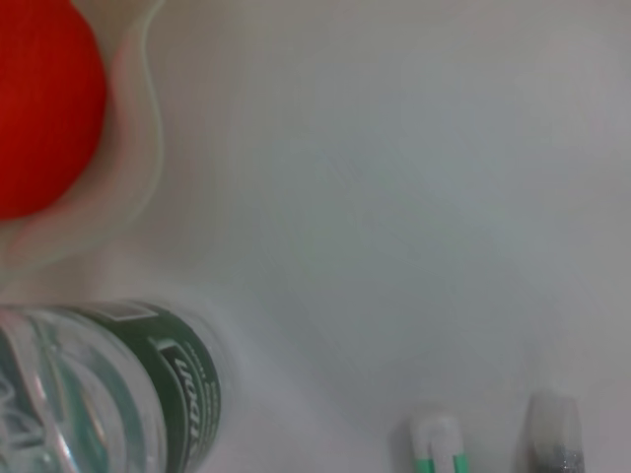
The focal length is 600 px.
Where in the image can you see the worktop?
[393,196]

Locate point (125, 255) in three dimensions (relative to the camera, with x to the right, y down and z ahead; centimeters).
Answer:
(-6.2, 0.6, 20.5)

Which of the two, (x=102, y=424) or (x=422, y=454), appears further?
(x=422, y=454)

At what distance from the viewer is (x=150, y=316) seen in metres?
0.158

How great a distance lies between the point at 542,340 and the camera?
19.4 centimetres

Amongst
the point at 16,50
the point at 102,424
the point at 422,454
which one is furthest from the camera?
the point at 422,454

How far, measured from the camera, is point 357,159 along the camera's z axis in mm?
202

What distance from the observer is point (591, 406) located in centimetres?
19.2

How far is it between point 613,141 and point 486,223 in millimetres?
48

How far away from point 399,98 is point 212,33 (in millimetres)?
68

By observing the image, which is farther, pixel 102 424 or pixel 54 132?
pixel 54 132

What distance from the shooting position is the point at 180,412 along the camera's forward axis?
0.135 m

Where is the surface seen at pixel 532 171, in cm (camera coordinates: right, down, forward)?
(7.3, -2.2, 19.8)

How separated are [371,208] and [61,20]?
11.2 centimetres

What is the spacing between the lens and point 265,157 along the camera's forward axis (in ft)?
0.670

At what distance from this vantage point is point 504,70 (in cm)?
20.1

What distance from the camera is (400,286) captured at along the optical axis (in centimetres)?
19.8

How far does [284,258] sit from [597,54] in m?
0.123
